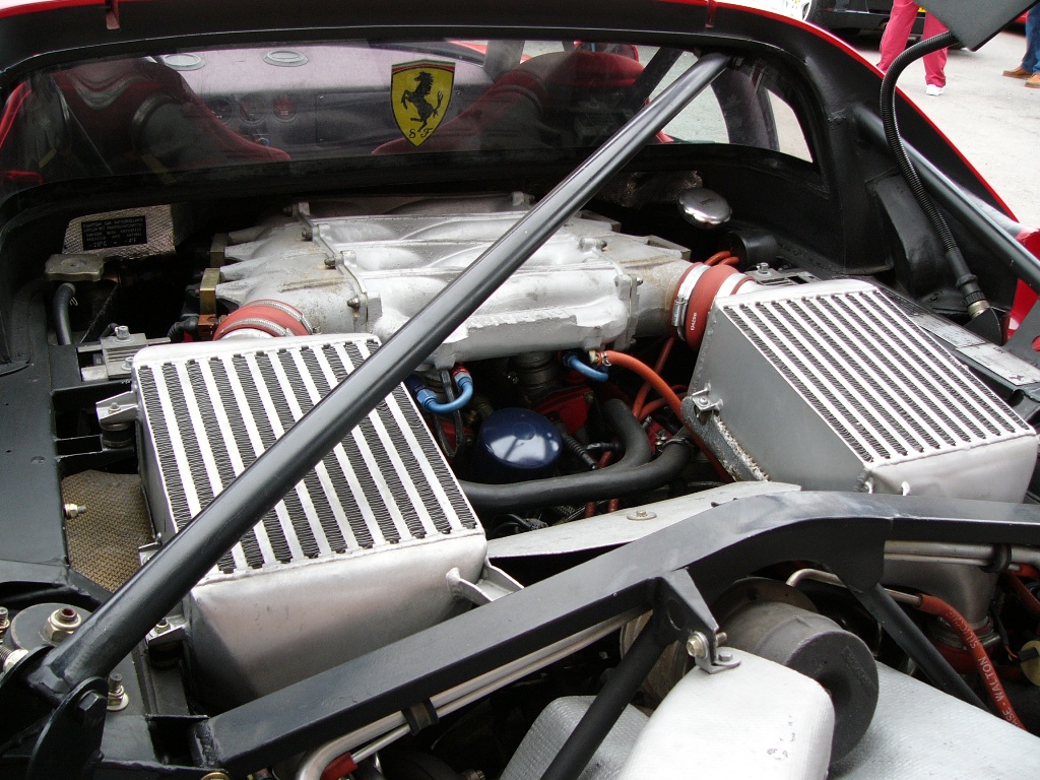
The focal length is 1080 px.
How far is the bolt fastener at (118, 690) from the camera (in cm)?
75.6
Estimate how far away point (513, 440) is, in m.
1.202
